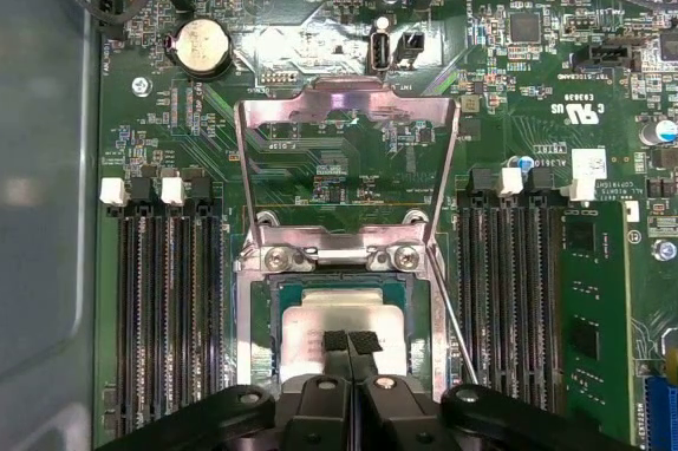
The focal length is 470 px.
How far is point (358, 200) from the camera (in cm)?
17.4
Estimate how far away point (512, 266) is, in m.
0.170
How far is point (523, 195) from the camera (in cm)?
16.6
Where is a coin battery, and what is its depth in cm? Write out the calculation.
Pixel: (202, 45)
Endpoints: (181, 24), (222, 73)
Size in pixels = √((222 - 181)² + (73 - 24)²) = 64 px
Real size ≈ 2.3 cm
Depth = focal length · real size / size in pixels = 470 · 2.3 / 64 = 16.9 cm
